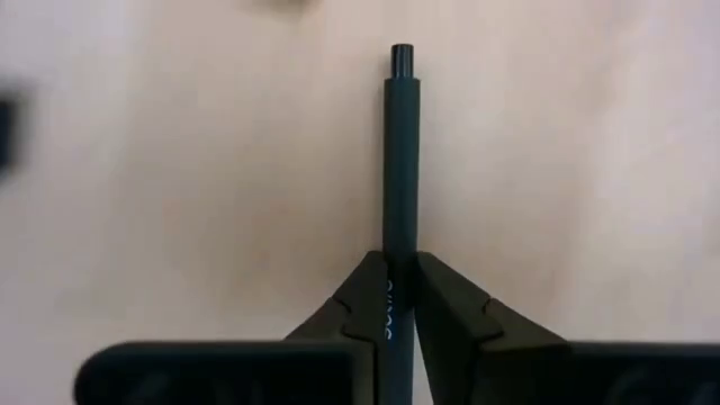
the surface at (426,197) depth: 11 cm
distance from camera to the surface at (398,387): 10 cm
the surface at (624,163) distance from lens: 12 cm
